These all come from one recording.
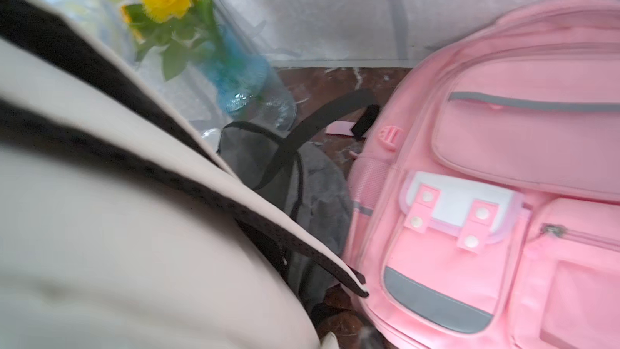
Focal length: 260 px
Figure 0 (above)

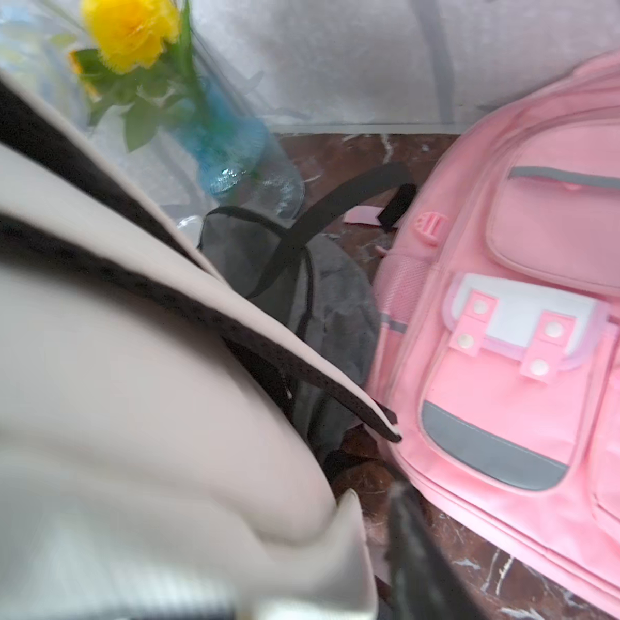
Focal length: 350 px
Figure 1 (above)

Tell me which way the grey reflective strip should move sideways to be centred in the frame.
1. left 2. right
1
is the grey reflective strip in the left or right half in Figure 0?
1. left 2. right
2
